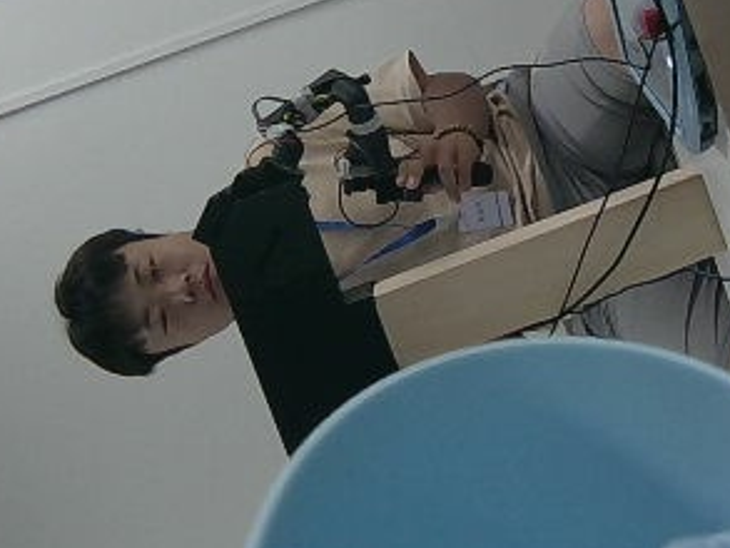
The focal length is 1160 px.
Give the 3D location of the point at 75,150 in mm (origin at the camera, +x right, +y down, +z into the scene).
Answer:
(-643, -279, 2658)

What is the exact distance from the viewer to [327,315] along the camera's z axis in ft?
4.313

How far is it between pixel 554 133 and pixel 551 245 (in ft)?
1.233

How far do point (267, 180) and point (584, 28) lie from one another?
1.448 feet

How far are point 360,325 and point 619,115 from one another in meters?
0.476

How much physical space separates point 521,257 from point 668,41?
347 millimetres

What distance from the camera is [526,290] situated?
1.306m

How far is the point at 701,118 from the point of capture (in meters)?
1.088

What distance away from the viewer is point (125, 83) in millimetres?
2633

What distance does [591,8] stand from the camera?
4.538 ft

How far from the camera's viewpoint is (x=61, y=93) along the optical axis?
2638 mm

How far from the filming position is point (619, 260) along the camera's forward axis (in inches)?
50.46

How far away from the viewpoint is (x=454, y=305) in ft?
4.307

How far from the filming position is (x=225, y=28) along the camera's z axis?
2.600m

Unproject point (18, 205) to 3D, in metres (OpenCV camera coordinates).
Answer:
(-0.769, -0.158, 2.680)

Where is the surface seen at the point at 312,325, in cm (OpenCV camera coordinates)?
(-5.7, 5.6, 131.5)
